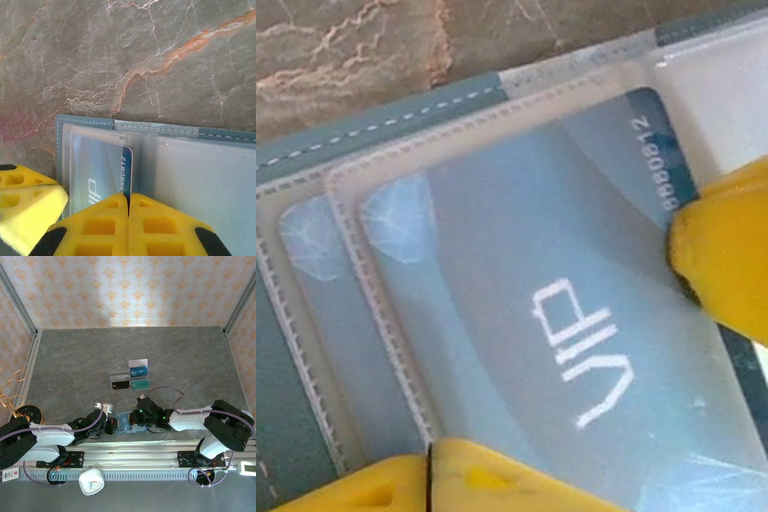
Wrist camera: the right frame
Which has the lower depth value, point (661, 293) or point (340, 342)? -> point (340, 342)
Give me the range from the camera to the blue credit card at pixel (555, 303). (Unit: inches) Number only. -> 4.6
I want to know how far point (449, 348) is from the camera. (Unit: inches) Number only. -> 4.2
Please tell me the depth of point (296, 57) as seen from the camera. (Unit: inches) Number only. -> 4.0
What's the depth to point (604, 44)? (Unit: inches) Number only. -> 5.4
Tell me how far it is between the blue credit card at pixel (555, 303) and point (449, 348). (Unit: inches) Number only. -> 0.8
